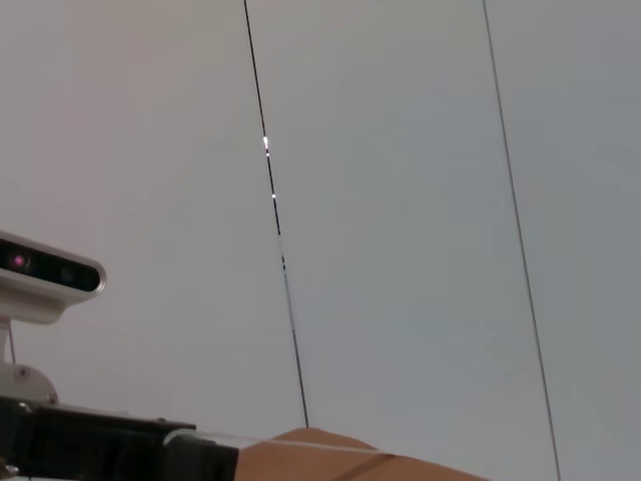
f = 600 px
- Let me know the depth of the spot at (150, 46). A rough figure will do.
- The spot at (150, 46) lies at roughly 29 in from the camera.
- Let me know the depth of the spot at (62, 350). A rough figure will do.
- The spot at (62, 350) lies at roughly 31 in from the camera.
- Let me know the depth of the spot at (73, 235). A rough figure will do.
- The spot at (73, 235) lies at roughly 31 in from the camera.
